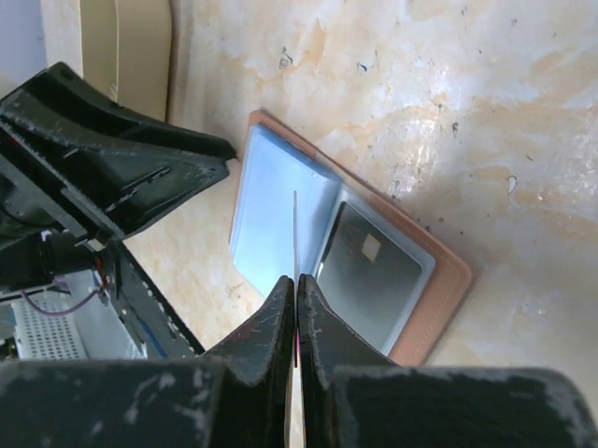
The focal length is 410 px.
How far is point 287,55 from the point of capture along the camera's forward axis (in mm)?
220

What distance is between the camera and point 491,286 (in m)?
0.15

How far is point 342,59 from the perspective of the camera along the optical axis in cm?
19.0

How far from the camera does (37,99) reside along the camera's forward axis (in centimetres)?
24.1

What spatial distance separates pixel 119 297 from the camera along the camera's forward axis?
0.57 m

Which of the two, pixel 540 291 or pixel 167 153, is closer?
pixel 540 291

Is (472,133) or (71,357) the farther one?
(71,357)

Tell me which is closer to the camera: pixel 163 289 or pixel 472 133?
pixel 472 133

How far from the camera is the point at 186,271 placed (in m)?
0.38

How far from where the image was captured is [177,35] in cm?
31.1

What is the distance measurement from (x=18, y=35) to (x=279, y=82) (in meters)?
0.71

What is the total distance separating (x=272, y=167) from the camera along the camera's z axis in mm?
223

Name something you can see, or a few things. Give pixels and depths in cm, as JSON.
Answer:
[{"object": "tan-rimmed dish", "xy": [122, 56], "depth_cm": 29.6}]

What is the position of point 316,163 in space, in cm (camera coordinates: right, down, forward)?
(0.9, -3.1, 21.0)

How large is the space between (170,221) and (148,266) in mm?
106

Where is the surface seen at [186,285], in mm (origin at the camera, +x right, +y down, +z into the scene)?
(-108, 59, 389)

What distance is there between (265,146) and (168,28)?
0.16 meters

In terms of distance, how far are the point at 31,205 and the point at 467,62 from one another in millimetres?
258
